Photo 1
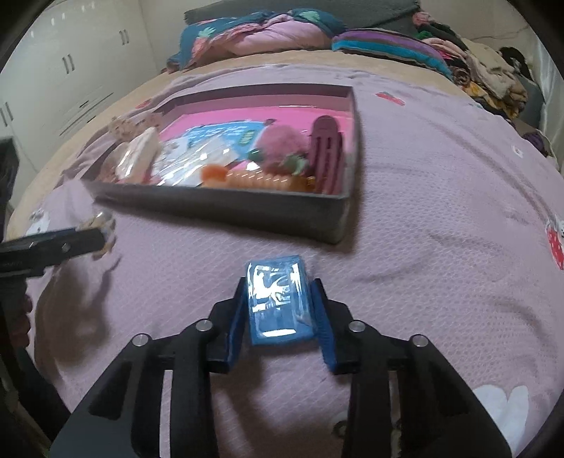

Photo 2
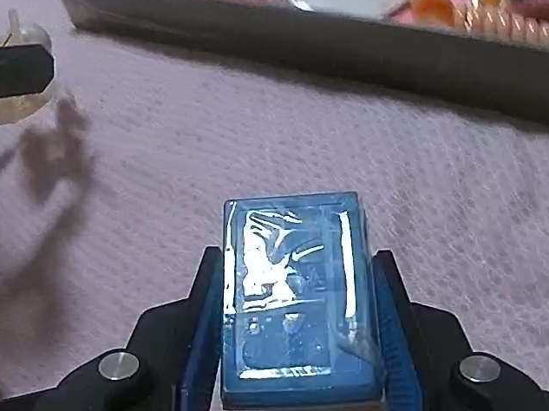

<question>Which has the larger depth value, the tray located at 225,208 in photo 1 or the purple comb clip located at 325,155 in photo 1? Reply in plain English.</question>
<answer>That would be the purple comb clip.</answer>
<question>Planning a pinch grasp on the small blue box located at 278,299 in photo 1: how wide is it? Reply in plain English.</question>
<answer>30 mm wide.</answer>
